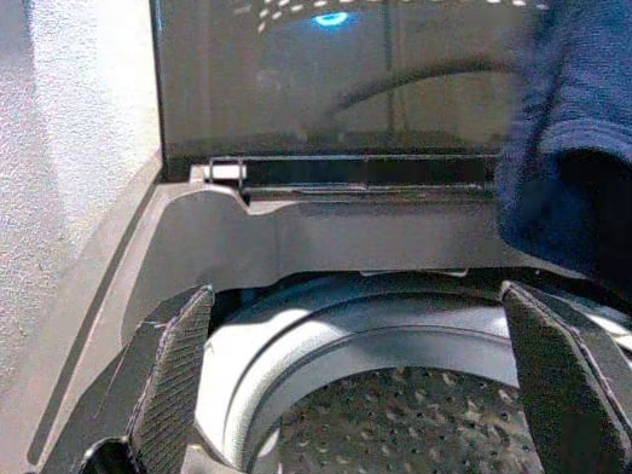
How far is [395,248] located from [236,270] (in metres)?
0.137

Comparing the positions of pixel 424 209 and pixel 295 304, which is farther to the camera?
pixel 295 304

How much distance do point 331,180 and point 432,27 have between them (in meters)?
0.140

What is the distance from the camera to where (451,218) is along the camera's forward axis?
41.4 cm

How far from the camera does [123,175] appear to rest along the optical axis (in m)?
0.554

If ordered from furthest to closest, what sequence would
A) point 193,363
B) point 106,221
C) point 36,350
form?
point 106,221, point 36,350, point 193,363

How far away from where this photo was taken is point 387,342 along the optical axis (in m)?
0.510

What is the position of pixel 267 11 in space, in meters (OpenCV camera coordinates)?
(-0.035, -0.165, 0.358)

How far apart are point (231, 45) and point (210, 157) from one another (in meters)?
0.085

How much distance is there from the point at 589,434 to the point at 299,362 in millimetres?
399

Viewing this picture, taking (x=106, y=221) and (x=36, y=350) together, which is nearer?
(x=36, y=350)

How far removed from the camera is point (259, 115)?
1.274 ft

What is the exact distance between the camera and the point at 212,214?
1.184 feet

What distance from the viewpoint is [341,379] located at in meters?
0.512

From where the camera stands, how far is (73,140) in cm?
52.3

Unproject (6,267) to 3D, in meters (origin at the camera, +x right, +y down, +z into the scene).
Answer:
(-0.270, 0.027, 0.416)

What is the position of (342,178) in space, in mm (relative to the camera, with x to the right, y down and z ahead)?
(21, -48, 402)

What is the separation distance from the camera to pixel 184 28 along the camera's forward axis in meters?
0.349

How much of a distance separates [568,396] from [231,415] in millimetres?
319

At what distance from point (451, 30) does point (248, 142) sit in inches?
7.06

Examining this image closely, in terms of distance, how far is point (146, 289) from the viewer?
26.3 cm

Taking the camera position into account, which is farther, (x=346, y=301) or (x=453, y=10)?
(x=346, y=301)

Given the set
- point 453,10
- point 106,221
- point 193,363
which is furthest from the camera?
point 453,10
